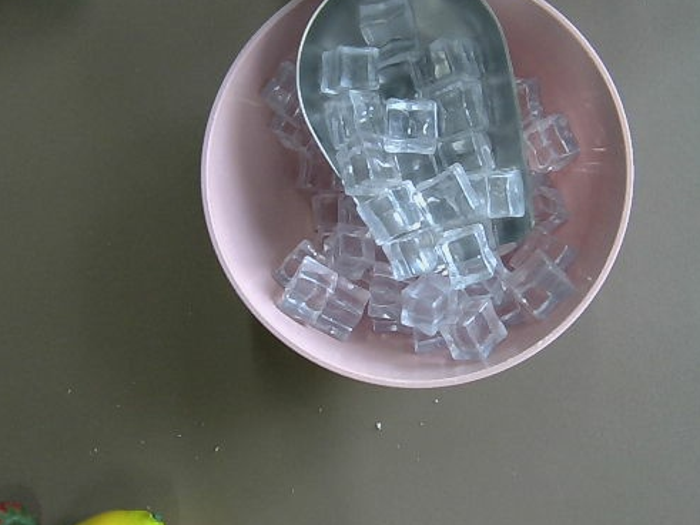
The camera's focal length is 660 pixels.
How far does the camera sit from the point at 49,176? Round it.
The camera is 42 cm from the point at 49,176.
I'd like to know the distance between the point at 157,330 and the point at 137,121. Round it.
About 13 cm, straight-line.
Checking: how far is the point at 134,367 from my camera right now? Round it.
Depth: 41 cm.
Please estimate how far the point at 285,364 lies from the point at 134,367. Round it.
It comes to 9 cm.
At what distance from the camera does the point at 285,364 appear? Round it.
40 cm, roughly.
